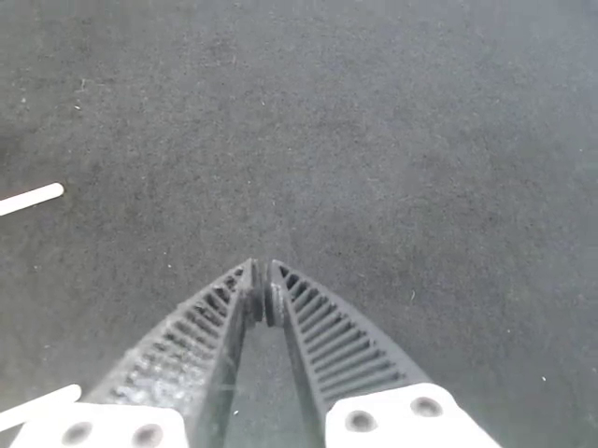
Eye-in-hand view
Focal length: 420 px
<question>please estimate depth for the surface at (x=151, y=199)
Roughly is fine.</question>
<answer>The camera is 18cm from the surface at (x=151, y=199).</answer>
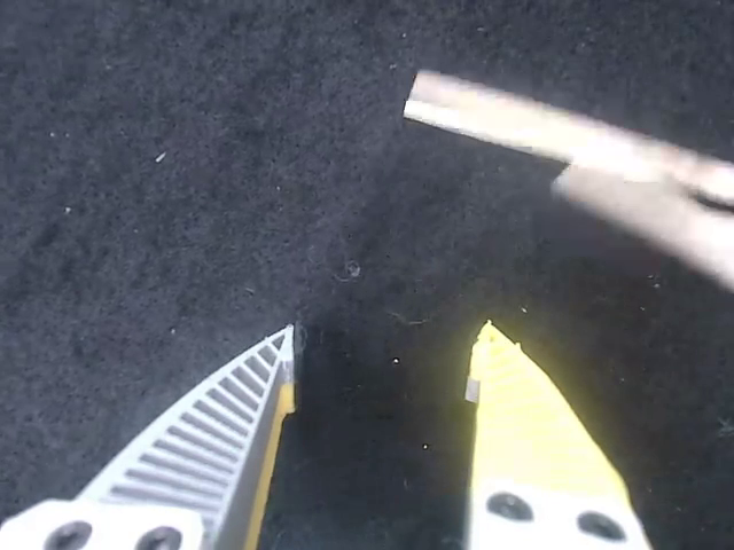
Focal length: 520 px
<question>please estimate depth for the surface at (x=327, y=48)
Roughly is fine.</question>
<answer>The camera is 11cm from the surface at (x=327, y=48).</answer>
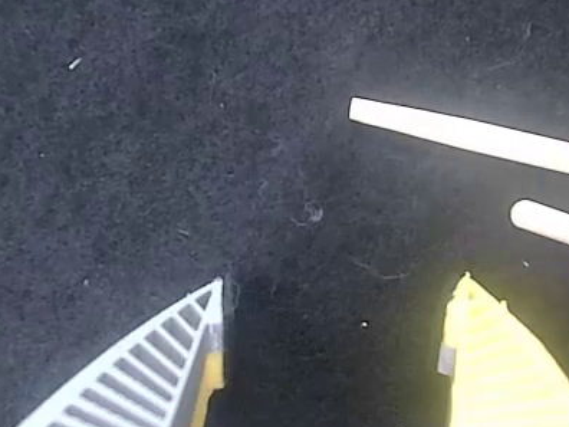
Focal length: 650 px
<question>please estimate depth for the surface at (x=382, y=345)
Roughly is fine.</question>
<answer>The camera is 11cm from the surface at (x=382, y=345).</answer>
